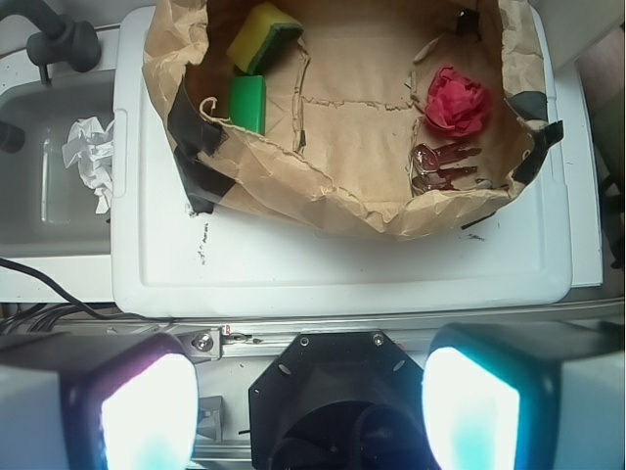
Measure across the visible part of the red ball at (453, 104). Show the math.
True size ≈ 5.4 cm
Edge pixels: (429, 89), (484, 124)
Size in pixels = √((484 − 429)² + (124 − 89)²) = 65 px
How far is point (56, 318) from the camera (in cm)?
30.1
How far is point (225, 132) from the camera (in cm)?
15.6
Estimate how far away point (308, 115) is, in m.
0.283
